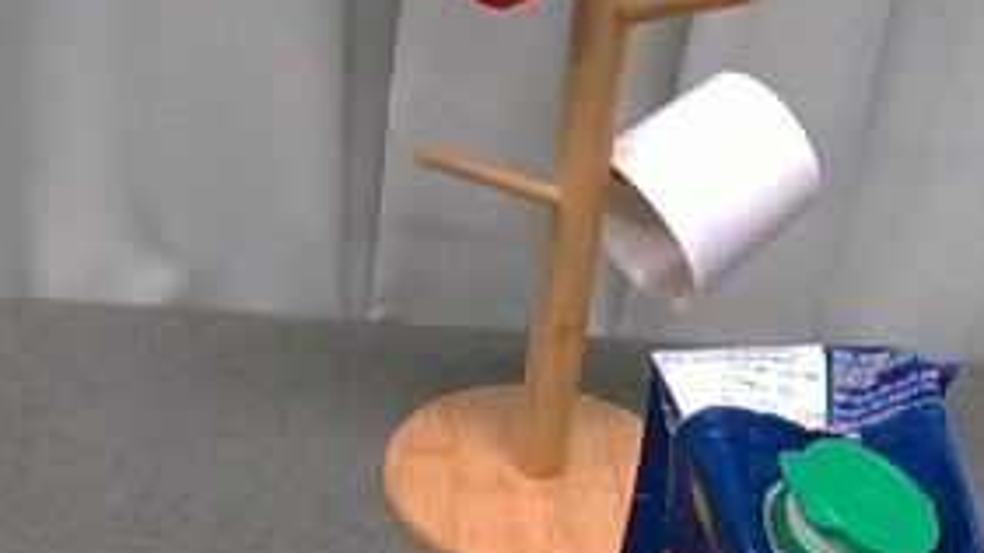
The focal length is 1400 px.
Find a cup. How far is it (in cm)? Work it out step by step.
Pixel: (709, 180)
Opposite edges: (613, 261), (785, 106)
Size in the image = √((785 - 613)² + (261 - 106)²) = 232 px
Real size ≈ 8.8 cm
Distance from the camera = focal length × real size / size in the image = 1400 × 8.8 / 232 = 53.1 cm
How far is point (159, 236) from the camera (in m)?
0.692
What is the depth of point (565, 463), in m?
0.591
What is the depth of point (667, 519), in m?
0.305
